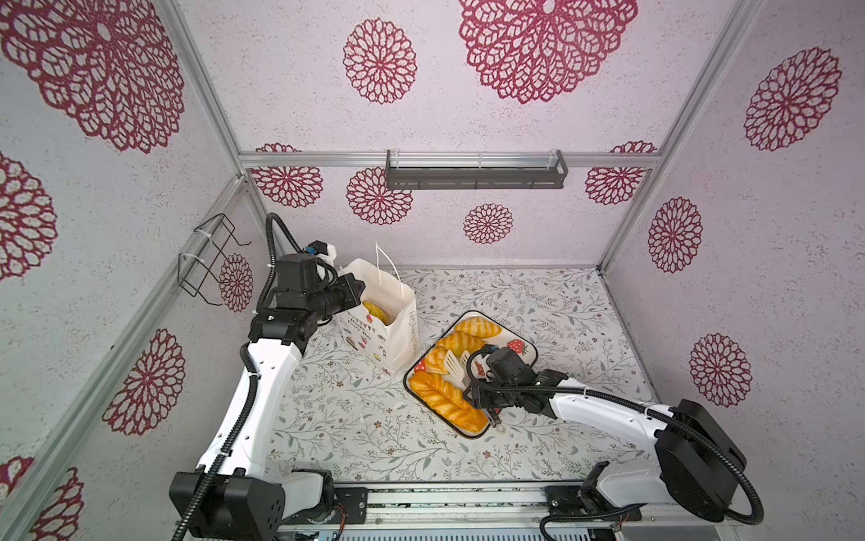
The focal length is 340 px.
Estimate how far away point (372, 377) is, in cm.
96.5
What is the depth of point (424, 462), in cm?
82.1
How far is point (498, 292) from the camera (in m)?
1.168
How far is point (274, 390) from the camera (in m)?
0.466
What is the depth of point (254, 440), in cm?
40.9
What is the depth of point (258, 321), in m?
0.506
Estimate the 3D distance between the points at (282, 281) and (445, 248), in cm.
76.1
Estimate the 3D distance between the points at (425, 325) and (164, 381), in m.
0.668
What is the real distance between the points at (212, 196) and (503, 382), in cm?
85.4
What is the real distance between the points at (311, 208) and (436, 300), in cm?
50.8
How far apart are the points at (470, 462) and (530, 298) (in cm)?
57.9
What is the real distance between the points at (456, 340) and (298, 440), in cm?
49.2
